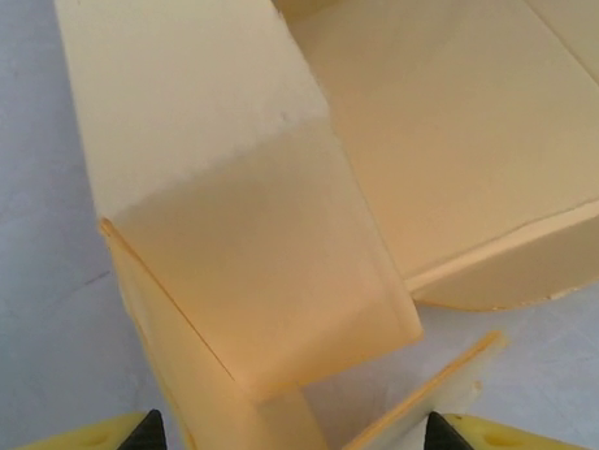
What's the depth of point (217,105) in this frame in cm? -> 8.2
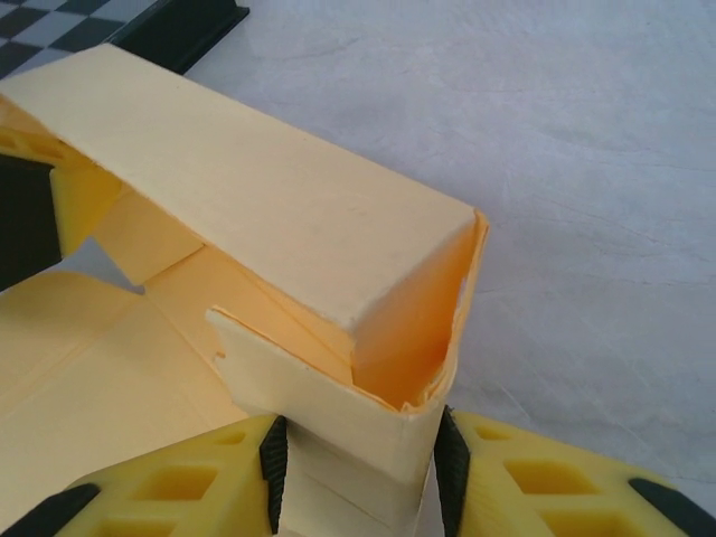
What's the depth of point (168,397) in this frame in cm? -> 18.0
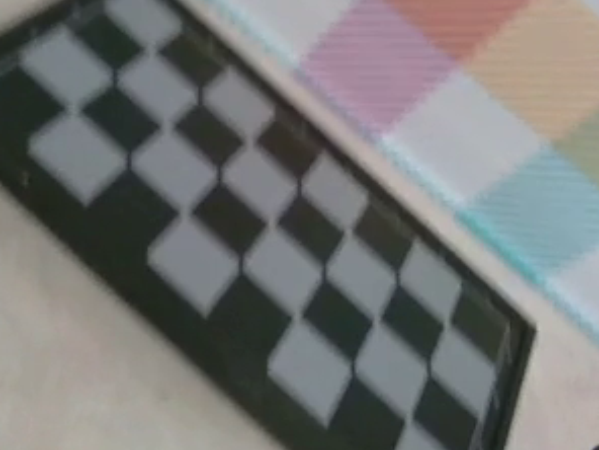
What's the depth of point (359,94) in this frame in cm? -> 63.1
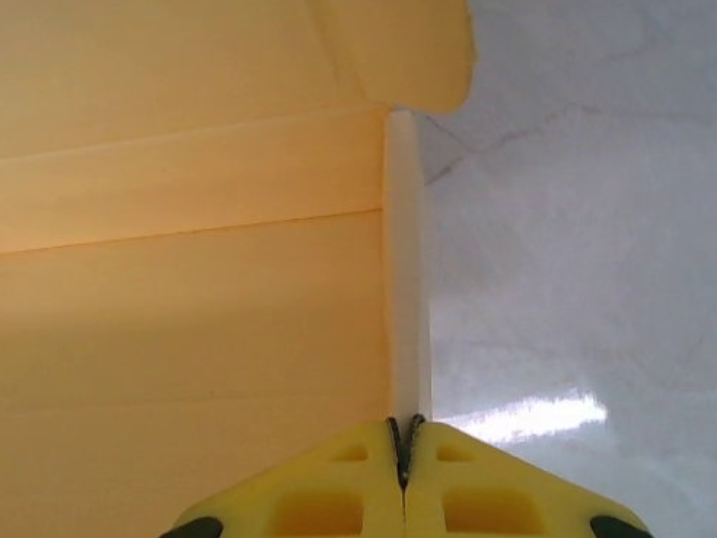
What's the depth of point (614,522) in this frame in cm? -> 6.0
